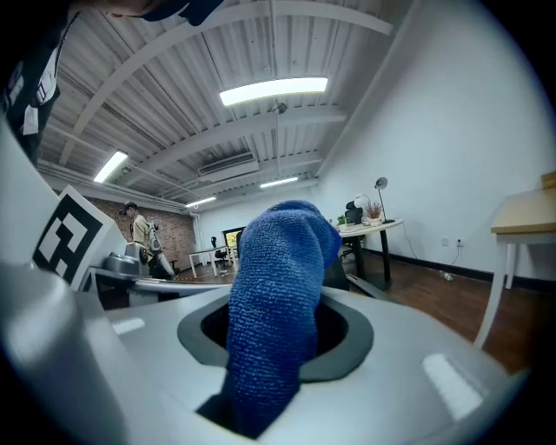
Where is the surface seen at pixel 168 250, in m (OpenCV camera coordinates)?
(-3.649, 1.117, 3.767)

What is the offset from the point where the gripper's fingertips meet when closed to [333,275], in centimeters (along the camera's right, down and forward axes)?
(27.4, 20.4, 43.4)

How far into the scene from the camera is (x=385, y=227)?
39.91 inches

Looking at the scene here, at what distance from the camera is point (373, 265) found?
1801 mm

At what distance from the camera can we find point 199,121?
177.7 centimetres

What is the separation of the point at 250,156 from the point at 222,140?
0.848 m

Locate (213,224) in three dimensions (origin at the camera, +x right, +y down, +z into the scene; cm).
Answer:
(-246.9, 24.7, 502.1)

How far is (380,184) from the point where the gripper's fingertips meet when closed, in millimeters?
1613

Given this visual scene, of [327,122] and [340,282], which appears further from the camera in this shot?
[327,122]

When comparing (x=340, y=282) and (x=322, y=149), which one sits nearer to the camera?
(x=340, y=282)

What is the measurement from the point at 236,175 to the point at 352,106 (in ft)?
10.301

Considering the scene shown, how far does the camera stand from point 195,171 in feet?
10.582

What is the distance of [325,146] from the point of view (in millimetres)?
3134

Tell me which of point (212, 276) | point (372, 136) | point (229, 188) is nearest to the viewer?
point (372, 136)

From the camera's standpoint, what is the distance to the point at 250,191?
4902 mm

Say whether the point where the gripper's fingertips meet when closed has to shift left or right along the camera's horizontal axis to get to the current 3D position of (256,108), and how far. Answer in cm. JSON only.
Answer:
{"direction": "left", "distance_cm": 29.6}

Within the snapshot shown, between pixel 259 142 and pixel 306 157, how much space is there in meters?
1.508

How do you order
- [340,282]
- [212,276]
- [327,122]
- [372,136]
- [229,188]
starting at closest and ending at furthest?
[340,282]
[372,136]
[327,122]
[212,276]
[229,188]

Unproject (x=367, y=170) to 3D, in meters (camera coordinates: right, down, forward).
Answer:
(1.702, -0.871, 2.020)

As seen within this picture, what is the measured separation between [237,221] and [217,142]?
3289 millimetres

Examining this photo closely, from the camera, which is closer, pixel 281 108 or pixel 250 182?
pixel 281 108

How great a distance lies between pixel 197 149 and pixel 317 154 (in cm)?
317.0

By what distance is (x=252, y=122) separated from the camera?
6.467 ft

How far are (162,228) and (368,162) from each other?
590.1 cm

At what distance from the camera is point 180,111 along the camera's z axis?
142.1 cm

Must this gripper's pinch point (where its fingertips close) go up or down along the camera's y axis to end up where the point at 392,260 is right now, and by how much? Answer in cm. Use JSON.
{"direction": "down", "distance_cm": 65.0}

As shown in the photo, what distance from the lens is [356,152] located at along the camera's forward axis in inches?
85.10
